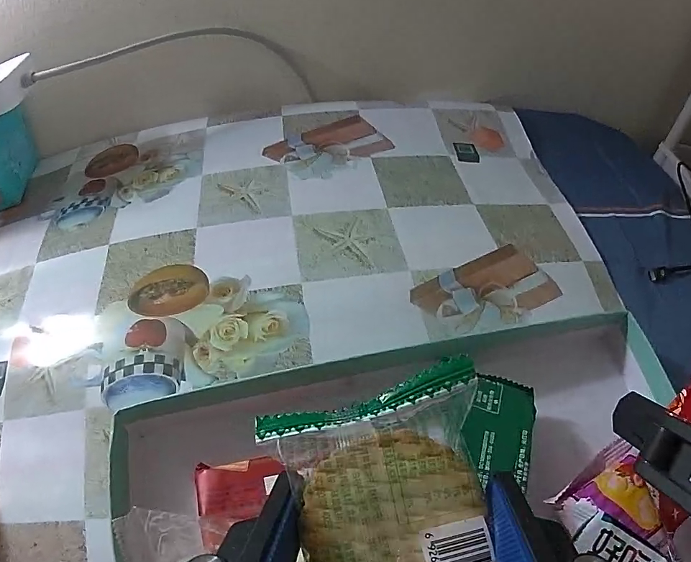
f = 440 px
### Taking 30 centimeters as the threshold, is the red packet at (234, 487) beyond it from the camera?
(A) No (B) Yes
(A)

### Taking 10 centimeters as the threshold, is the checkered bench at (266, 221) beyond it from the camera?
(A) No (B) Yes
(B)

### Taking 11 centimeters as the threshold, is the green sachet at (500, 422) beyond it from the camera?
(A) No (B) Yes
(B)

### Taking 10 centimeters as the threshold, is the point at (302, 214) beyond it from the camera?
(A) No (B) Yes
(B)

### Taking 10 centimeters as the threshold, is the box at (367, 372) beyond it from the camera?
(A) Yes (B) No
(A)

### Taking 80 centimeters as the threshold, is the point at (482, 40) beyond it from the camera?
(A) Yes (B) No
(B)

